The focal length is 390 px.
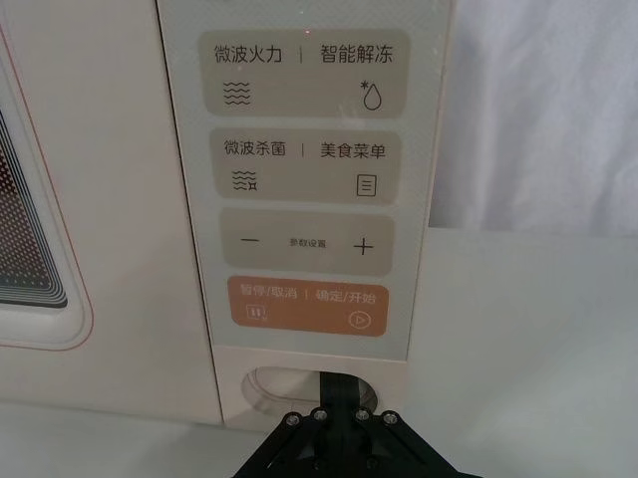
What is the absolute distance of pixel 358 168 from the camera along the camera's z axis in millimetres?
119

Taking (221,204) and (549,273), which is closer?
(221,204)

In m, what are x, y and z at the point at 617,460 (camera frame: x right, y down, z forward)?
(0.143, 0.105, 0.187)

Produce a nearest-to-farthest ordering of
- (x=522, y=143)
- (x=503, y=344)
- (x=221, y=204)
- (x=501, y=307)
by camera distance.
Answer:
(x=221, y=204), (x=503, y=344), (x=501, y=307), (x=522, y=143)

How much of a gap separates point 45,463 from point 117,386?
0.047 meters

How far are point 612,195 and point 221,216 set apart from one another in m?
0.511

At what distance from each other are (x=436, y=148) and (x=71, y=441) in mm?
213

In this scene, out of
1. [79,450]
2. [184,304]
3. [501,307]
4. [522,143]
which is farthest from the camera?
[522,143]

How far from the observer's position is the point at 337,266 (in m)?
0.136

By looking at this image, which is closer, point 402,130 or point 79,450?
point 402,130

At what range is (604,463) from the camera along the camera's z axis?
0.185 m

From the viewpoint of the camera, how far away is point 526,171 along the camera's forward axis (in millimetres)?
469

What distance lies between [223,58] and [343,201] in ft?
0.177

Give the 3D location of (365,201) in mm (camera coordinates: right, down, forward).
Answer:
(15, -12, 124)

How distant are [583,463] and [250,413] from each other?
0.160 metres

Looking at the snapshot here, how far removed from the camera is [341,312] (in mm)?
145

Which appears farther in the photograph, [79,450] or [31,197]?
[79,450]

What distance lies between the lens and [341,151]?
0.117m

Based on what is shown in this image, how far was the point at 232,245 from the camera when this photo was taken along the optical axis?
5.41 inches

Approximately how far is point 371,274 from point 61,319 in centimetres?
13.6

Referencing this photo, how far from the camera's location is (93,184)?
0.135 meters

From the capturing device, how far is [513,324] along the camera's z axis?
0.272 metres

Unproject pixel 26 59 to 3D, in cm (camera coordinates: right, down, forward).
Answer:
(-8.9, -5.5, 11.8)
